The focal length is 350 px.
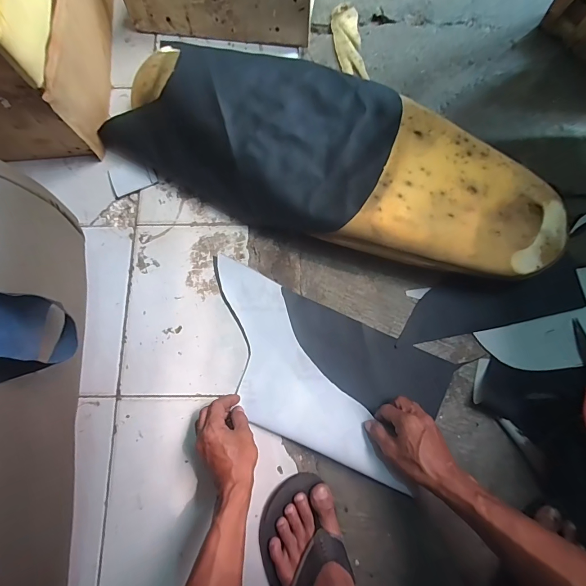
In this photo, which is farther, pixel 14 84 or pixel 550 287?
pixel 550 287

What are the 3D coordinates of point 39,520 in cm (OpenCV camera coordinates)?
(-28.1, 25.2, 39.0)

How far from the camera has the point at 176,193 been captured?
2.117 feet

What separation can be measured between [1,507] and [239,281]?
398 millimetres

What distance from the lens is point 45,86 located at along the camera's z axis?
1.657ft

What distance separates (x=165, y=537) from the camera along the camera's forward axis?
523 mm

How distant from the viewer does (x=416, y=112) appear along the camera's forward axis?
530mm

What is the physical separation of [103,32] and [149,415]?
0.71 meters

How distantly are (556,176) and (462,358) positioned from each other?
1.276 ft

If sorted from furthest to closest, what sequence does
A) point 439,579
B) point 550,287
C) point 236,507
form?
point 550,287
point 439,579
point 236,507

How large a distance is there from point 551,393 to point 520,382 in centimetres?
4.5

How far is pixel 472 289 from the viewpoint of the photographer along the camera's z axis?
60.0 centimetres

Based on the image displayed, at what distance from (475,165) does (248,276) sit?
0.39 metres

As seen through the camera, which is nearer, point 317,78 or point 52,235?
point 52,235

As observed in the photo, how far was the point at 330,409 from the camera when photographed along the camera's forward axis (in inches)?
21.86

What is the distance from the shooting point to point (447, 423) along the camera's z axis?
1.839ft

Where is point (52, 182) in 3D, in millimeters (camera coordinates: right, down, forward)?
(-448, -206, 658)

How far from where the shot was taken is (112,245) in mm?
628

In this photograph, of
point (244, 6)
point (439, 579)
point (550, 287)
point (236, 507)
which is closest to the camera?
point (236, 507)

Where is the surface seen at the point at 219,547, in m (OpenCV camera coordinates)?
(-0.082, 0.284, 0.393)

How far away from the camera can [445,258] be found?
0.53 meters

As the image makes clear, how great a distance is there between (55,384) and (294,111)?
50.0 centimetres
